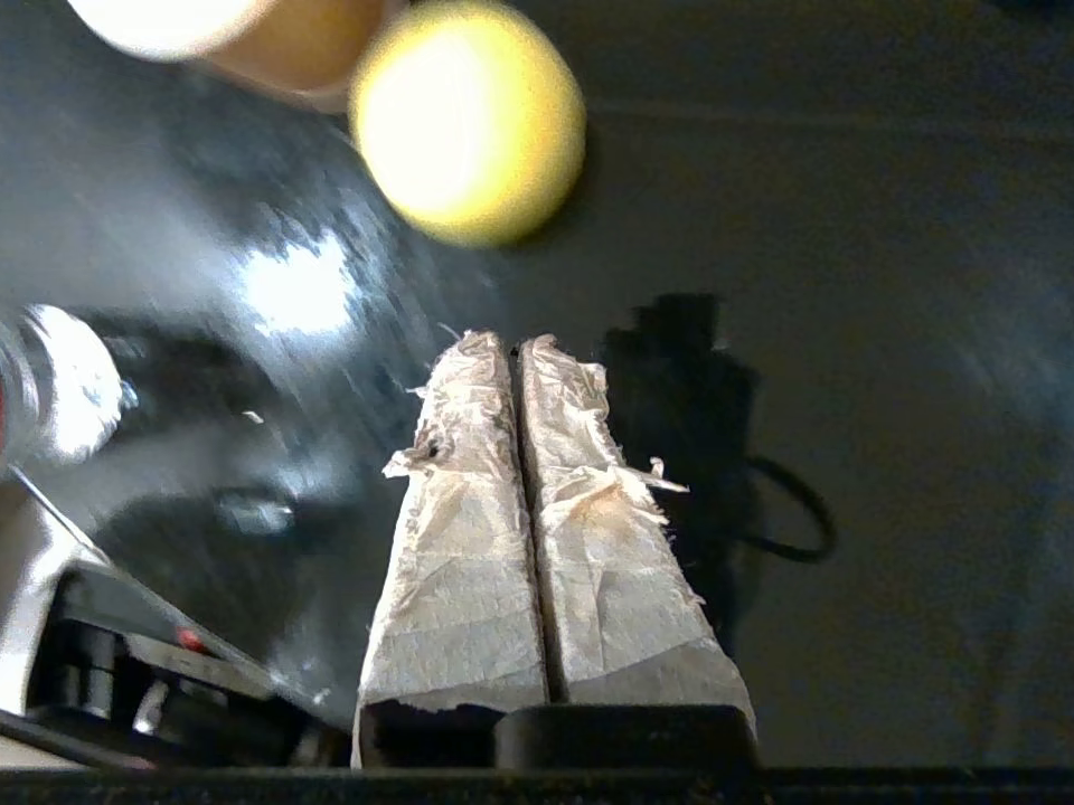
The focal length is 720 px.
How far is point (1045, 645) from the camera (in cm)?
21.6
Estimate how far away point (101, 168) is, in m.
0.314
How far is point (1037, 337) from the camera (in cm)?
21.1
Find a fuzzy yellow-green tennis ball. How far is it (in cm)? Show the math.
Position in the image: (468, 102)
Opposite edges: (386, 197), (551, 46)
Size in the image = √((551 - 386)² + (197 - 46)²) = 224 px
True size ≈ 6.5 cm
Distance = focal length × true size / size in the image = 720 × 6.5 / 224 = 20.9 cm
